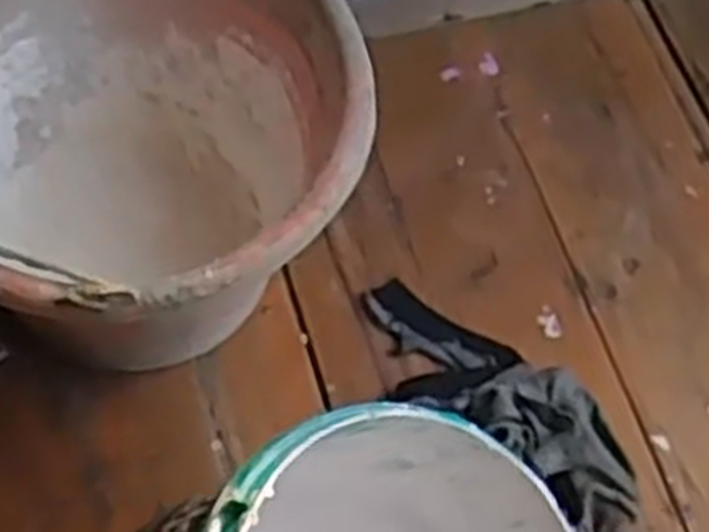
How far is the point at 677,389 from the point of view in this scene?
0.702m

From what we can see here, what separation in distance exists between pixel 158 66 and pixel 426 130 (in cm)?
17.4

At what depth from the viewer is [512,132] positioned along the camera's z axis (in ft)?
2.588

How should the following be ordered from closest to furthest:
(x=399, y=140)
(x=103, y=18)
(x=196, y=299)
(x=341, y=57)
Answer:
1. (x=196, y=299)
2. (x=341, y=57)
3. (x=103, y=18)
4. (x=399, y=140)

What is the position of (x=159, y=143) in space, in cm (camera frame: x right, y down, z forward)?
(-11.9, -7.5, 74.1)

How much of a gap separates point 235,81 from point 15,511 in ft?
0.898

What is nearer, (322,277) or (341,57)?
(341,57)

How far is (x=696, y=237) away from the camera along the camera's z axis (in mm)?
754

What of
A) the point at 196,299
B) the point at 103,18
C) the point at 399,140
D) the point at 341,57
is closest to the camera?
the point at 196,299

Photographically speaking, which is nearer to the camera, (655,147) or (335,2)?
(335,2)

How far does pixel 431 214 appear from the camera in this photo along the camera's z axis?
2.461ft

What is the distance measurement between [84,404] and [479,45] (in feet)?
1.155

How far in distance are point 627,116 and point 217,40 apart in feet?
0.894

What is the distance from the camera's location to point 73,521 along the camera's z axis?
62.7 centimetres

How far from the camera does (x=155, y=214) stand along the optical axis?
733mm

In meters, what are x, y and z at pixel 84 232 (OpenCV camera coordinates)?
(-0.163, -0.021, 0.724)

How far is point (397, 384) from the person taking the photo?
68.8 centimetres

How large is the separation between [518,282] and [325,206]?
0.209m

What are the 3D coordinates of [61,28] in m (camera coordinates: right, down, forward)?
(-0.168, -0.137, 0.691)

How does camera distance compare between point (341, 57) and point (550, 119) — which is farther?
point (550, 119)

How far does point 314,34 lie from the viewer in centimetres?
62.9

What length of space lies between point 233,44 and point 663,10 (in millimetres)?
314

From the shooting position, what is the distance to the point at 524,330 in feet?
2.347
